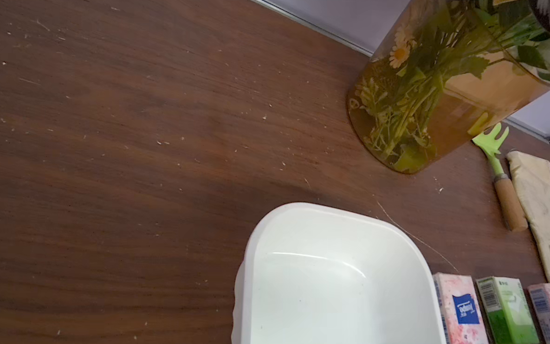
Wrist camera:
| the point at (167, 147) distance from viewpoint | 28.2 cm |
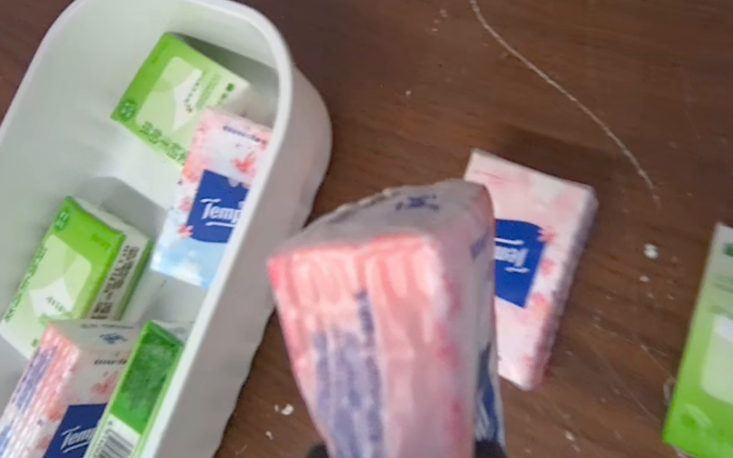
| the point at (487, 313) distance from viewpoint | 9.3 cm |
